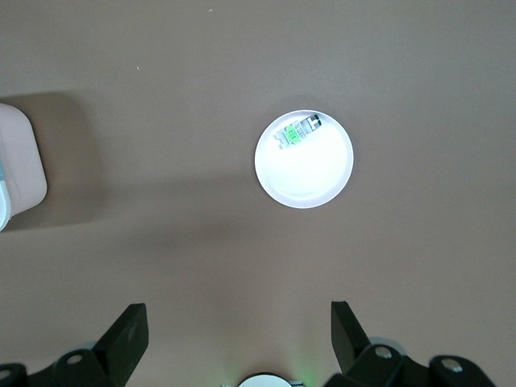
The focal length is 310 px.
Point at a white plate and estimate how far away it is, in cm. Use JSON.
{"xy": [303, 175], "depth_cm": 60.5}
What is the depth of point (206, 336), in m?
0.687
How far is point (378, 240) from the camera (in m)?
0.633
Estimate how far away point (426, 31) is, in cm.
54.6
